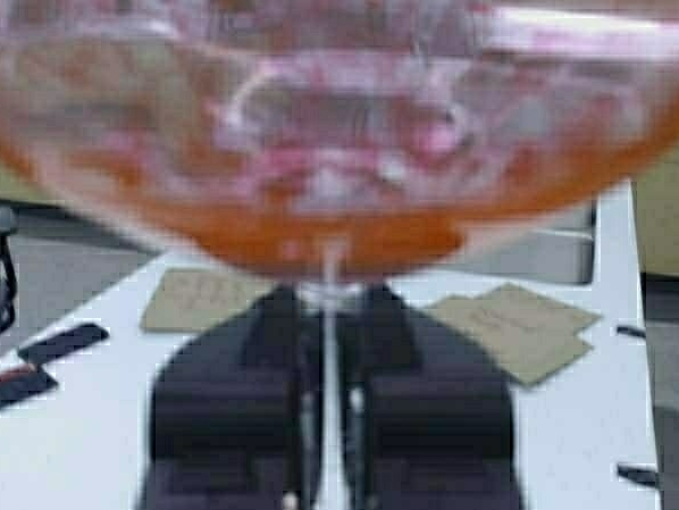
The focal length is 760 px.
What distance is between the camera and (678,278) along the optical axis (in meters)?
3.362

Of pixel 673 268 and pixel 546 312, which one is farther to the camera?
pixel 673 268

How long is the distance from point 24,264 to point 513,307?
3001 millimetres

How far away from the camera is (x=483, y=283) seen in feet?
4.465

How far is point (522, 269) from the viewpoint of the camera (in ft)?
5.135

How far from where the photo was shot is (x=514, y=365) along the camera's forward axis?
3.465ft

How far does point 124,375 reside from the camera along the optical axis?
1.068 meters

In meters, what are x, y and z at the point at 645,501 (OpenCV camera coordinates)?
(0.330, 0.266, 0.804)

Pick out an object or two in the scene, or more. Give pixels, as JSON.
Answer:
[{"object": "wine glass", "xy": [338, 130]}]

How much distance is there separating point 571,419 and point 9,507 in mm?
671

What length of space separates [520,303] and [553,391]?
0.895 ft

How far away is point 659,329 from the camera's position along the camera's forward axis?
9.608ft

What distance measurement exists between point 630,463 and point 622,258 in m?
0.686

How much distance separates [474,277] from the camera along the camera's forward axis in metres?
1.391

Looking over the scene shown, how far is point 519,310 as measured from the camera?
4.068 ft

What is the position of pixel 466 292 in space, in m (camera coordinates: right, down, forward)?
(0.223, 0.066, 1.325)

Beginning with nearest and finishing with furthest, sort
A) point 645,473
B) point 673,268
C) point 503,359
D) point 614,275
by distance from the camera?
1. point 645,473
2. point 503,359
3. point 614,275
4. point 673,268

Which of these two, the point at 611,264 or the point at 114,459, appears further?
the point at 611,264
